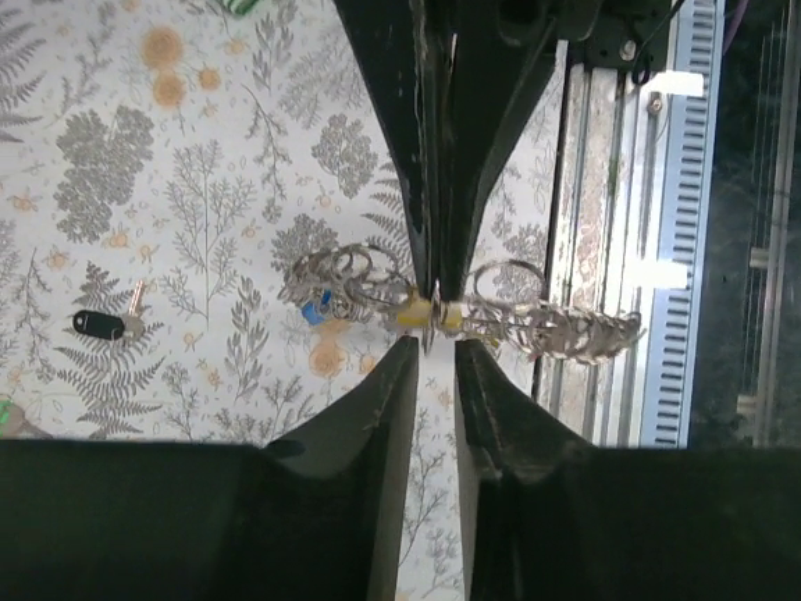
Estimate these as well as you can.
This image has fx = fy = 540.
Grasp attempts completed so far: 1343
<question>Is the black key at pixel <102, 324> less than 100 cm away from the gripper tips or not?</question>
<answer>yes</answer>
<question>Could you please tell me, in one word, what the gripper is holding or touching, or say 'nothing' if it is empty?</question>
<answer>Brush</answer>
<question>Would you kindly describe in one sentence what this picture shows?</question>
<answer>A dark gripper is seen above a pale surface patterned with ferns and other plants, with a key lying to the left and metal rails on the right.</answer>
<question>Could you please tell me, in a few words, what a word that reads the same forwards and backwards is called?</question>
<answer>A palindrome</answer>
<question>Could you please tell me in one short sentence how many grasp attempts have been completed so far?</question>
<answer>So far, 1343 grasp attempts have been completed.</answer>
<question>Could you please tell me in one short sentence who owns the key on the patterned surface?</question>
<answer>I can't tell from the photo who owns the key.</answer>
